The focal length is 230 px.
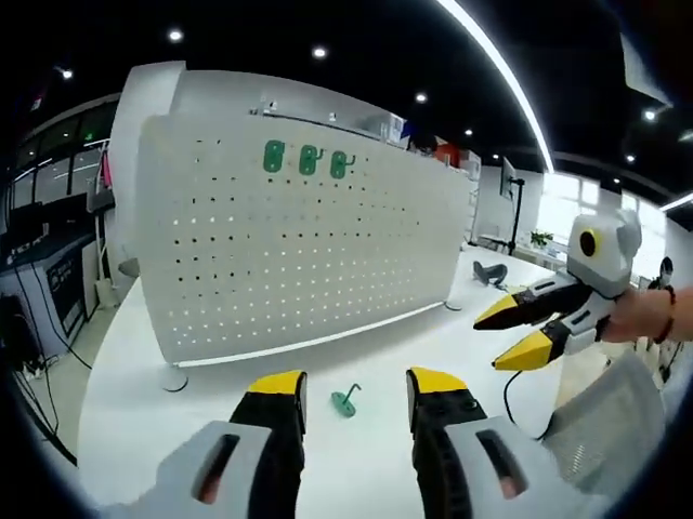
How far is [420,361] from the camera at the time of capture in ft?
1.263

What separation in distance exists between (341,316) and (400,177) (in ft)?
0.936

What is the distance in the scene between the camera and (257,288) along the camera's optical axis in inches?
12.47

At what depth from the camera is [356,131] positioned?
7.770ft

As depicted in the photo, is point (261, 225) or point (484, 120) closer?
point (261, 225)

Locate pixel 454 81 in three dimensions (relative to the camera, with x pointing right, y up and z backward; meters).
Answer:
(1.422, 2.560, -2.187)

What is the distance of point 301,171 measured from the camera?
30.0cm

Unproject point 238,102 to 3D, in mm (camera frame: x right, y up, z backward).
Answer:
(-1321, 1891, -1916)

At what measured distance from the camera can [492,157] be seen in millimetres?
4212

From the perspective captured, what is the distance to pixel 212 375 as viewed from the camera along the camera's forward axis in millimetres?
278

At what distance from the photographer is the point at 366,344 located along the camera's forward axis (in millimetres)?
427

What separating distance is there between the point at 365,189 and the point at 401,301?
274mm

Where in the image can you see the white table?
(162, 434)

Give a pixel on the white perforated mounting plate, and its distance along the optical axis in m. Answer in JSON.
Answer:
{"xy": [292, 249], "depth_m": 0.332}

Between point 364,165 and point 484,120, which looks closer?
point 364,165

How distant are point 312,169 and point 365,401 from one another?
34.5 centimetres

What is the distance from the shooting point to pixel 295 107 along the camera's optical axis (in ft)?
7.671

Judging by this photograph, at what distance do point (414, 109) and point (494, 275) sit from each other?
141.78 inches

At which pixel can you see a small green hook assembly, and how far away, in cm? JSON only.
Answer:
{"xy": [347, 402], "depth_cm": 27.5}

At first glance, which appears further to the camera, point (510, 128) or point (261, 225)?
point (510, 128)
